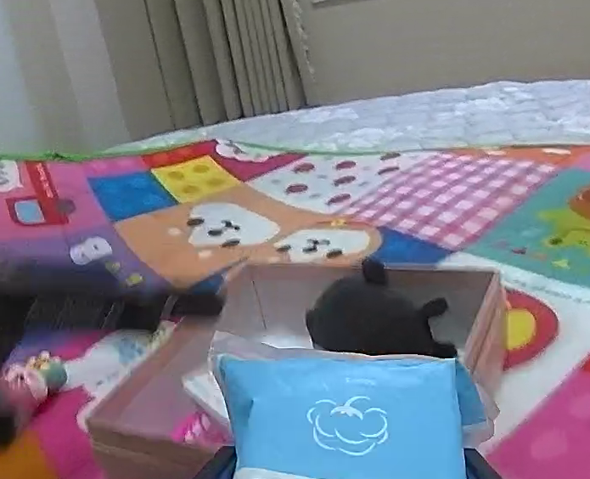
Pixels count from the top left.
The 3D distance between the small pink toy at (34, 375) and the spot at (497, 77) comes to 1.92m.
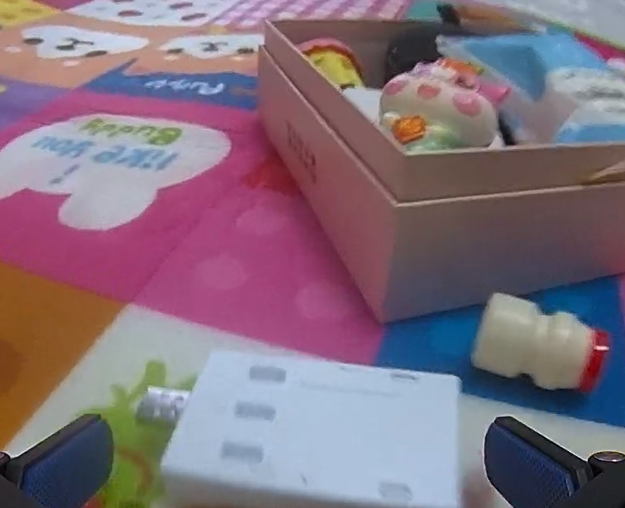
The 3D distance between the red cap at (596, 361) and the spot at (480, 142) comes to 0.09m.
